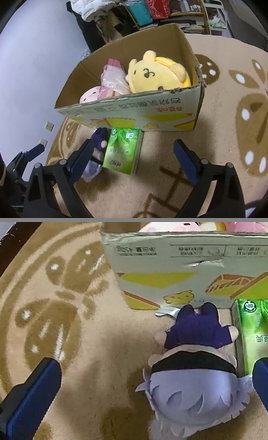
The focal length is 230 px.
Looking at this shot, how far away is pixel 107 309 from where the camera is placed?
23.9cm

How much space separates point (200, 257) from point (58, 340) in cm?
17.5

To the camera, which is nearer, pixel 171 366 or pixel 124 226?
pixel 171 366

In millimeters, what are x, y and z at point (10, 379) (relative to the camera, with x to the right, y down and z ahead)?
(-144, 61, 238)

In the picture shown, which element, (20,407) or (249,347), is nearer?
(20,407)

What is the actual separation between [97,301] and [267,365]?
19.0 cm

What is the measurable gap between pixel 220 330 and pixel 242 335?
20 millimetres

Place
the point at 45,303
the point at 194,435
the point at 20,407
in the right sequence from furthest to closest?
the point at 45,303, the point at 194,435, the point at 20,407

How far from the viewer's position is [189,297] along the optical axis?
196 millimetres

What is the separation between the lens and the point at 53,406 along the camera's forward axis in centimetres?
20.8

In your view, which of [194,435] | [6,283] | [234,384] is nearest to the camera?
[234,384]

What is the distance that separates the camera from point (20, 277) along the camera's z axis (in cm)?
30.2

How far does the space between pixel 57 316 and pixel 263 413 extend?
0.238 m

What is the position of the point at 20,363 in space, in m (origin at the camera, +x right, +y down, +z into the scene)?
(-0.132, 0.042, 0.244)

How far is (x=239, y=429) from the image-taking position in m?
0.171

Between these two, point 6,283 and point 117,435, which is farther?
point 6,283

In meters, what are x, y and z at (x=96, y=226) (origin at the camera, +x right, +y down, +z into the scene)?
(-0.060, -0.155, 0.317)

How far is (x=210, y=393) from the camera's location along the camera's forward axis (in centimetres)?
14.7

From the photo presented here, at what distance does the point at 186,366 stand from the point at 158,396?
29mm

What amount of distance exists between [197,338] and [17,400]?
14.5 cm

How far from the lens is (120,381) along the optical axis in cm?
20.7

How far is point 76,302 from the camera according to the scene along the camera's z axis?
260 millimetres

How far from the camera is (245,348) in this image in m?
0.171
